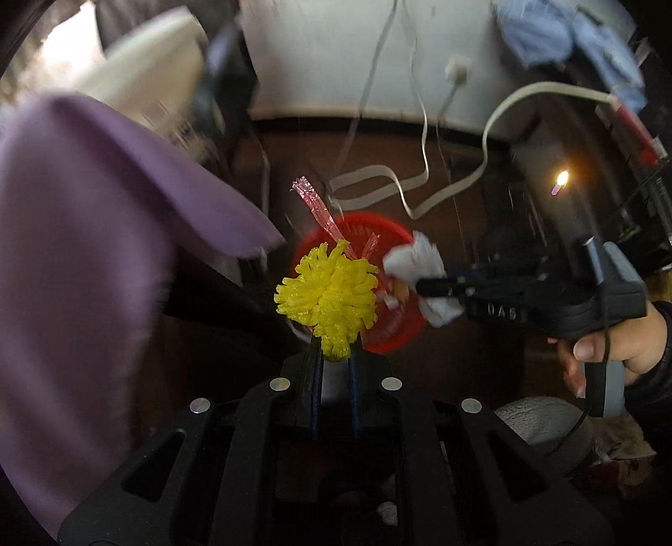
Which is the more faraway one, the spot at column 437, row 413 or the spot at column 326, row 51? spot at column 326, row 51
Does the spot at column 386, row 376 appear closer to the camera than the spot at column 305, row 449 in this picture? Yep
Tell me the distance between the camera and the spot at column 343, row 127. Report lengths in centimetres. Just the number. 92.3
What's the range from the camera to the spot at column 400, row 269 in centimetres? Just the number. 21.8
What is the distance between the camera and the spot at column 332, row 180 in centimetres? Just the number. 88.7
